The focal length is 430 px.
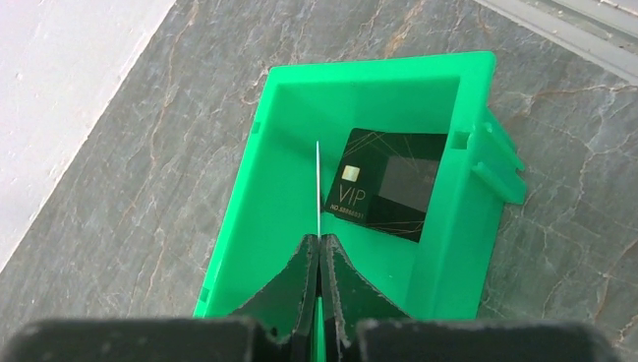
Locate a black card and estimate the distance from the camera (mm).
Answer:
(388, 185), 233 mm

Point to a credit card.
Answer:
[318, 188]

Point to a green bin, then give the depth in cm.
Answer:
(460, 104), 15.4 cm

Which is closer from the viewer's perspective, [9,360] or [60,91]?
[9,360]

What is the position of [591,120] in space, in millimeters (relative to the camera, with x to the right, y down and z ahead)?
(128, -28, 197)

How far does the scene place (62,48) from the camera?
48.7 cm

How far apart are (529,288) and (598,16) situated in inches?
6.90

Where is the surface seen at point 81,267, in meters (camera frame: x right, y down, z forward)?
(-0.265, 0.096, 0.470)

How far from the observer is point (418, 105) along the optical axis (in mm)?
196

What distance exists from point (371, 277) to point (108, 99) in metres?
0.46

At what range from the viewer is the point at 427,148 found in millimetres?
224

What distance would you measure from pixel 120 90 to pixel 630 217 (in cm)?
53.9

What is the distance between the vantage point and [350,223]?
25.6 cm

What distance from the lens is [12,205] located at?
0.57 m

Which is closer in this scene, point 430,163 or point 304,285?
point 304,285

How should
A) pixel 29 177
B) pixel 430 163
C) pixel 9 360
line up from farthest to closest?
pixel 29 177, pixel 430 163, pixel 9 360

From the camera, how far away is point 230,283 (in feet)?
0.70

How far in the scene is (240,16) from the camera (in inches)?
16.25

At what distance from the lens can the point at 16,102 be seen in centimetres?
49.7

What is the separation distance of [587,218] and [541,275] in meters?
0.03
